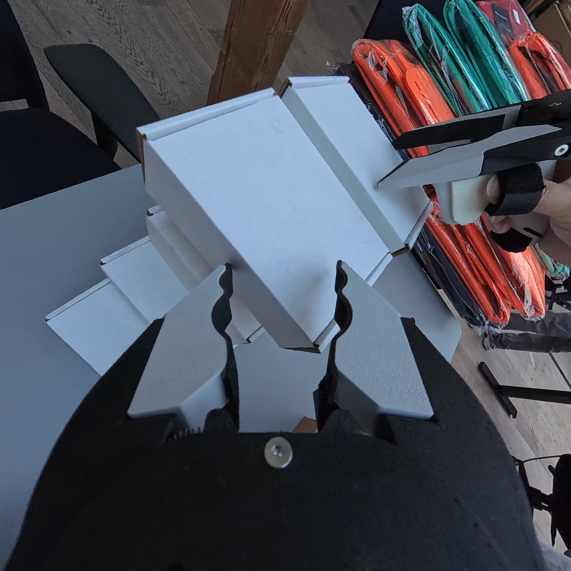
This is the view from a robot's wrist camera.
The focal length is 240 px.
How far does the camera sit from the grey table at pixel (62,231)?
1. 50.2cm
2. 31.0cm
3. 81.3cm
2. 31.0cm
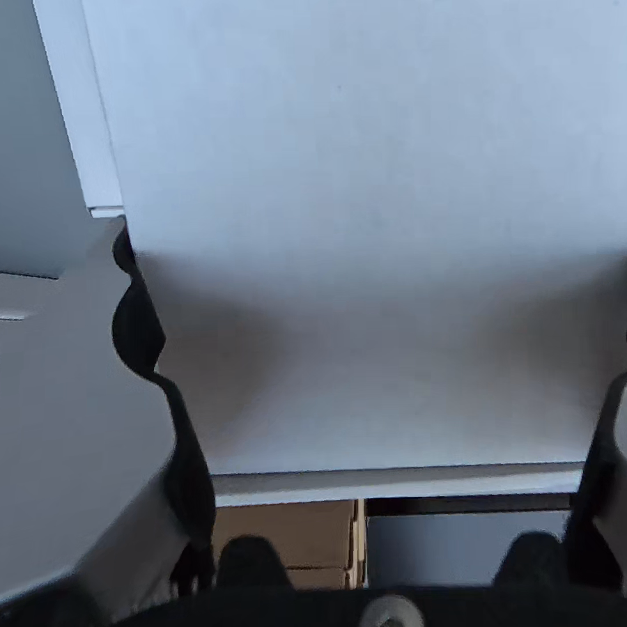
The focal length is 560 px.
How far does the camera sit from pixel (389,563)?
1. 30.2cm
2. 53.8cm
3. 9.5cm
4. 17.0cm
2. 53.8cm
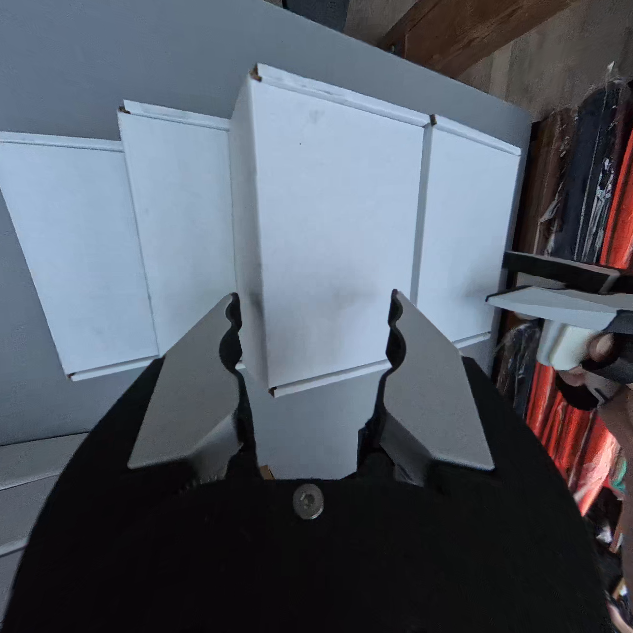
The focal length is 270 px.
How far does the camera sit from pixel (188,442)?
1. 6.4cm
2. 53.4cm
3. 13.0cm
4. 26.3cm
1. 6.4cm
